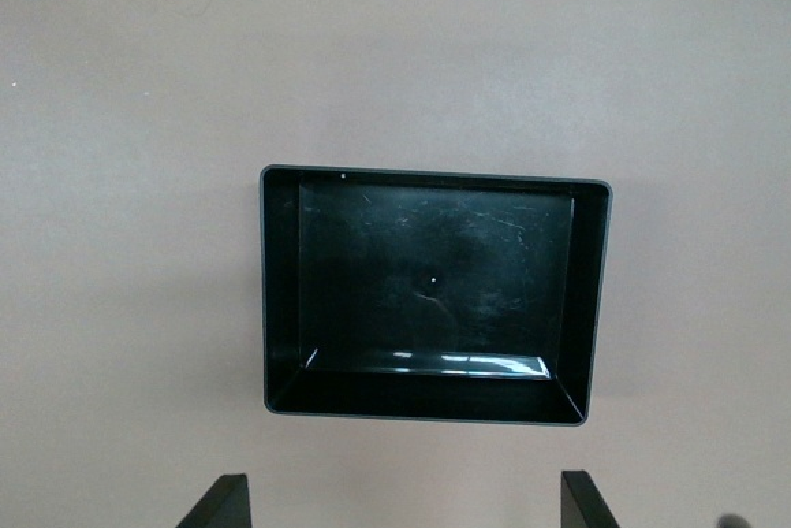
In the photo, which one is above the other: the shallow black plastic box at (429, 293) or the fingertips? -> The shallow black plastic box at (429, 293).
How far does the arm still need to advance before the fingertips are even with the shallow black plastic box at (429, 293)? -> Roughly 0.438 m.
